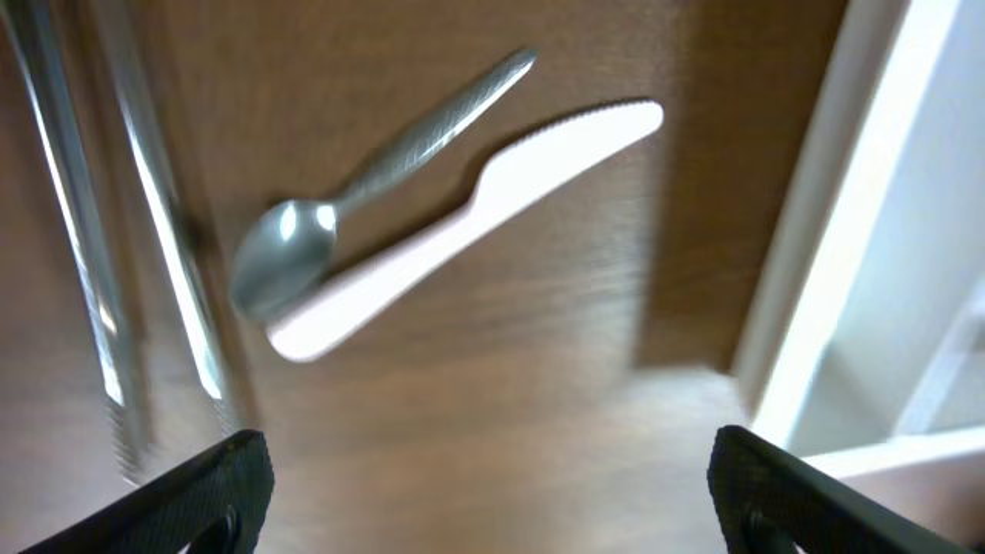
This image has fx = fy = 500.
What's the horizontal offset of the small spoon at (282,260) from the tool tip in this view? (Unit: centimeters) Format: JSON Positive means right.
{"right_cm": -7.6}

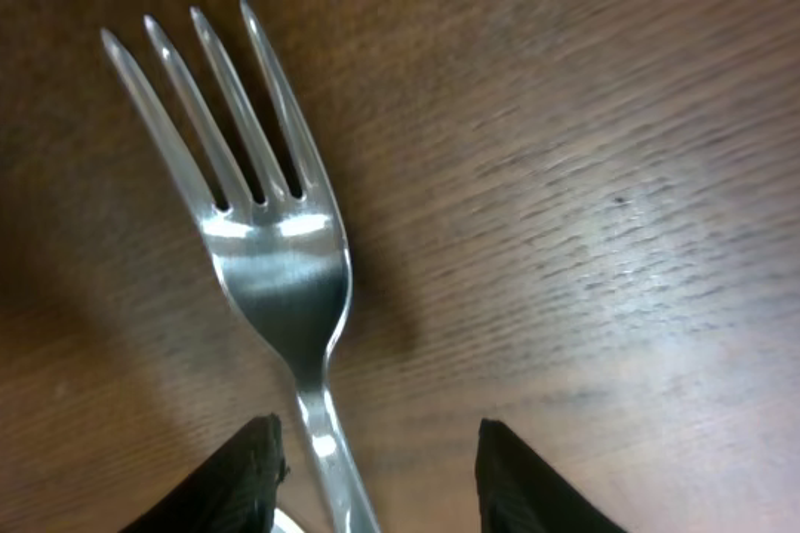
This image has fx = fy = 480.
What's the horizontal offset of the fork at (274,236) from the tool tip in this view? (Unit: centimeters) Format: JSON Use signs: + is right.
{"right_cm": -1.9}

